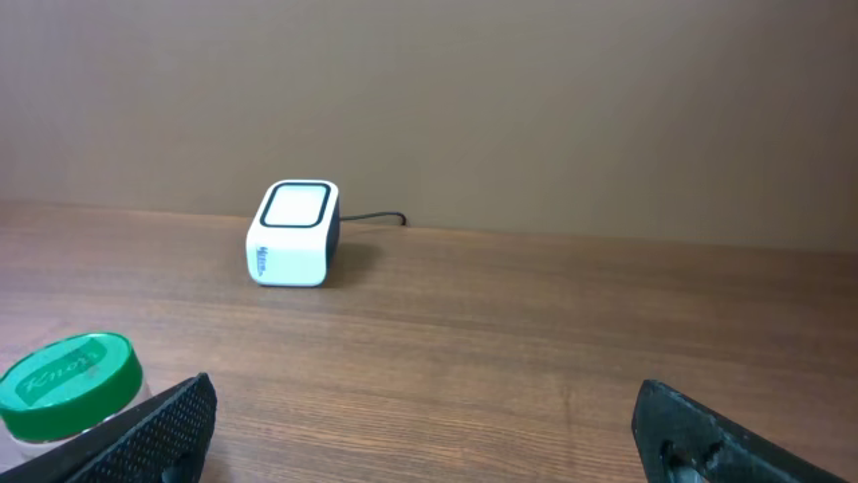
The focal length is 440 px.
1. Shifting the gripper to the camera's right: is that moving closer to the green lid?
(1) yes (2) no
2
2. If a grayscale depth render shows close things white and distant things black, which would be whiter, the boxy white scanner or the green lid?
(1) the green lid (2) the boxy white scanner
1
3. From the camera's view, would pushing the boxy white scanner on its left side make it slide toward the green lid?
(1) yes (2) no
2
